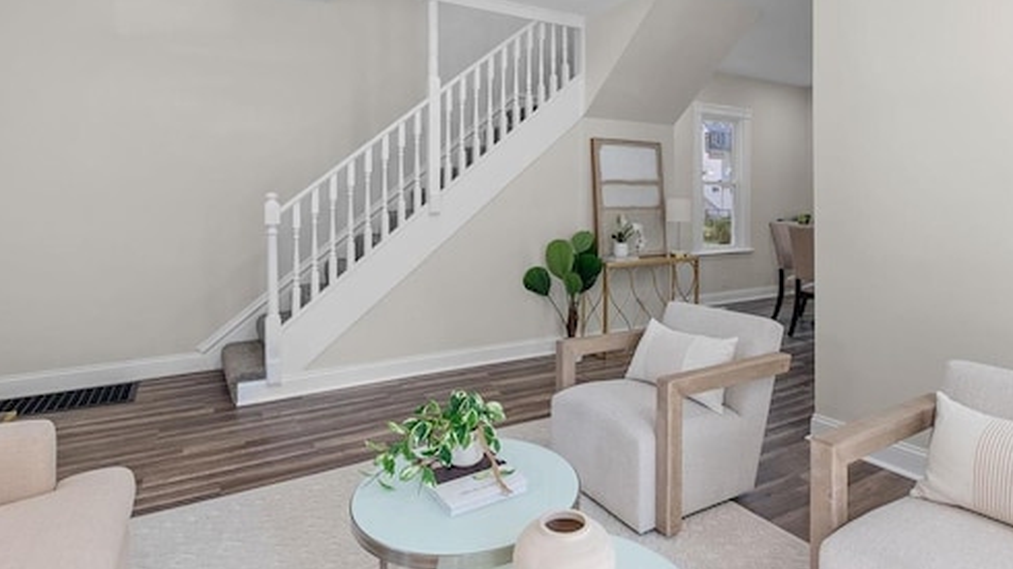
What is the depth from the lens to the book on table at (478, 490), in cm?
170.2
